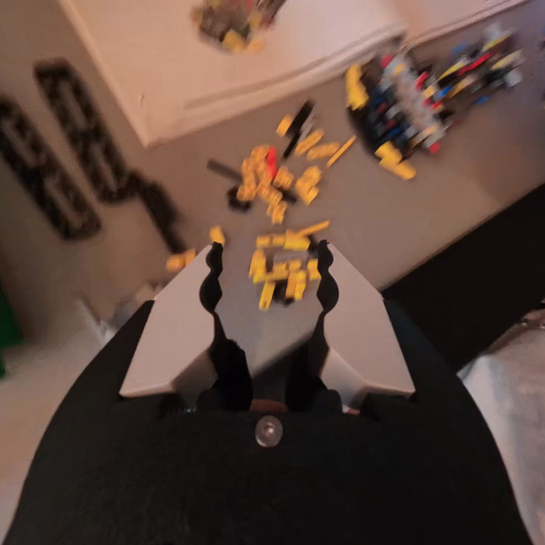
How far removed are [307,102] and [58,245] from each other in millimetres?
232

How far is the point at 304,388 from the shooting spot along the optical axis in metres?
0.187

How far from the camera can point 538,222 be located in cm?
25.7

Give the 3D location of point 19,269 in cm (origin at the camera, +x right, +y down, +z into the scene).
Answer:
(-17.7, -0.2, 16.0)

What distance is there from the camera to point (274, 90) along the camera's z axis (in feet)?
0.688

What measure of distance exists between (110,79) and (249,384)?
0.869 ft

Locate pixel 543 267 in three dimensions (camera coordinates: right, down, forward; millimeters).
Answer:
(294, -5, 249)

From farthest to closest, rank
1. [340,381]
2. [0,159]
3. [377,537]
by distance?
1. [0,159]
2. [340,381]
3. [377,537]

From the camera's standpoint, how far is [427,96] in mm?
223

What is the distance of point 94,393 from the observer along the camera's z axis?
6.0cm

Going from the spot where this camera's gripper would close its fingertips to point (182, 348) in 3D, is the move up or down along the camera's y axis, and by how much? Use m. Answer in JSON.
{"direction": "down", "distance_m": 0.039}

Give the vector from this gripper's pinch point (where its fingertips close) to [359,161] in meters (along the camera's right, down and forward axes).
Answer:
(0.088, -0.097, 0.077)

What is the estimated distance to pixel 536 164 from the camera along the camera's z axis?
11.45 inches

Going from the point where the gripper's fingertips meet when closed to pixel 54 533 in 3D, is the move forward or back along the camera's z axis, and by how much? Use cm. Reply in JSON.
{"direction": "back", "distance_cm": 11.5}

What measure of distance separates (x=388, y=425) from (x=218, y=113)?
0.237 metres

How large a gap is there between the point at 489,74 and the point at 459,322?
0.905 ft

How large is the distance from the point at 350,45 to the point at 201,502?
0.311 meters

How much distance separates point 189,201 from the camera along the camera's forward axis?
18.9cm

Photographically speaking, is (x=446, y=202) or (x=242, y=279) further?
(x=446, y=202)

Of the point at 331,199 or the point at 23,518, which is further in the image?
the point at 331,199

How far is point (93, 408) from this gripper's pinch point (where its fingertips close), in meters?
0.116

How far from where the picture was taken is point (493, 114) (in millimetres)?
277

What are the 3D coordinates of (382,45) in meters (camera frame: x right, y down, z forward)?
(0.108, -0.222, 0.224)

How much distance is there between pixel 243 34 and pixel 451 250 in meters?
0.290

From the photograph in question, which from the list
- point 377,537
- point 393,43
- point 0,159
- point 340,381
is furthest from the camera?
point 393,43

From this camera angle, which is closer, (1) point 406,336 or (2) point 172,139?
(1) point 406,336

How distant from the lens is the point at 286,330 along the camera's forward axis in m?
0.205
